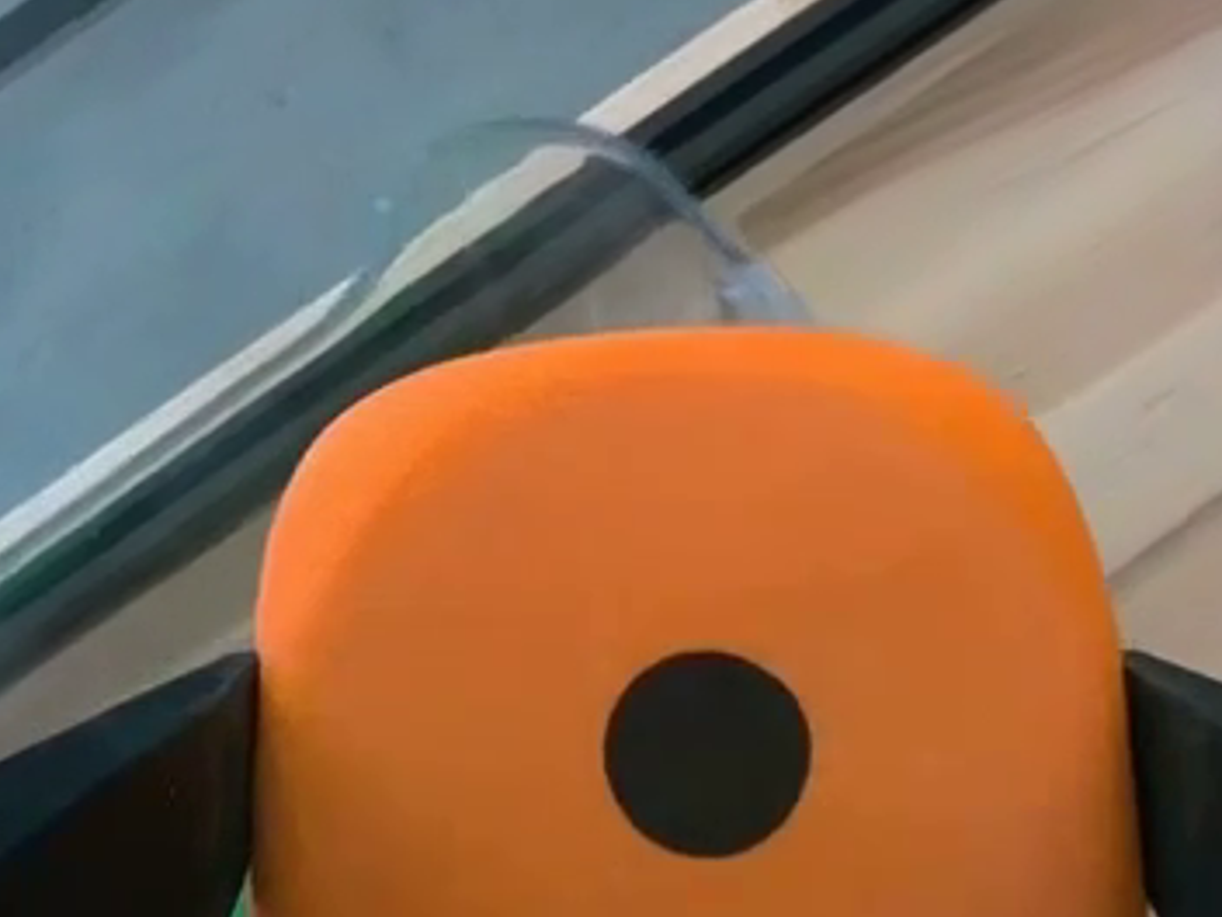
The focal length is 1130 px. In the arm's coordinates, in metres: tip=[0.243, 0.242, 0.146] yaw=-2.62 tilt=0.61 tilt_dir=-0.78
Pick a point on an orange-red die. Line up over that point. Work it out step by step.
Orange-red die: pixel (682, 560)
Spot straight below the gripper: (689, 691)
Gap right in the image ≈ 0.001 m
Gap up in the image ≈ 0.010 m
Image right, in the arm's axes = (cos(yaw), sin(yaw)) = (cos(-2.62), sin(-2.62)) = (-0.867, -0.498)
Image up, in the arm's axes = (-sin(yaw), cos(yaw)) = (0.498, -0.867)
Move = gap right × image right + gap up × image up = 0.001 × (-0.867, -0.498) + 0.010 × (0.498, -0.867) = (0.004, -0.009) m
Target = tip + move = (0.243, 0.242) + (0.004, -0.009) = (0.247, 0.233) m
Length of the move = √(0.004² + (-0.009)²) = 0.010 m
Lined up before moving (within 0.02 m)? 0.010 < 0.02, so yes
